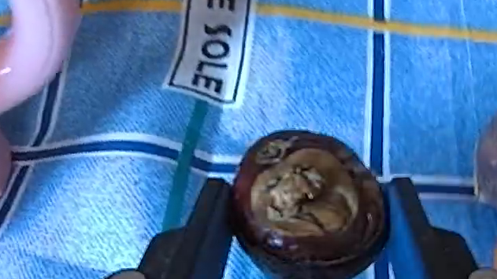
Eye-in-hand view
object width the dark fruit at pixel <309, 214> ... 3.4cm
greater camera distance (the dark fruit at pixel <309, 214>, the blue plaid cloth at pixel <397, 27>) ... the blue plaid cloth
